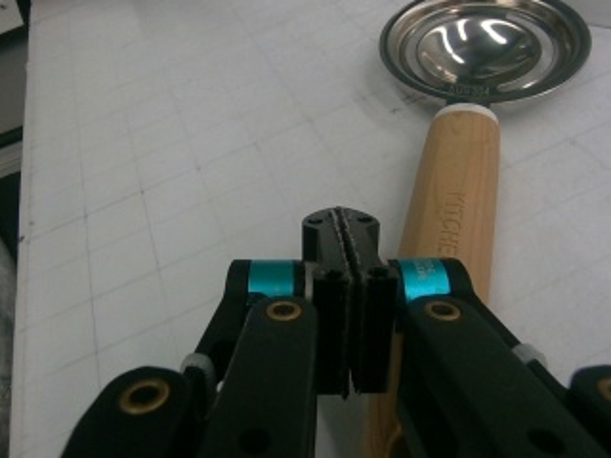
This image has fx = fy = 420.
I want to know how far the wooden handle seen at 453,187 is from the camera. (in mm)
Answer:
111 mm.
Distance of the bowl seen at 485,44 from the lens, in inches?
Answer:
6.3 in.
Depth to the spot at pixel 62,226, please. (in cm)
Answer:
15.5 cm.
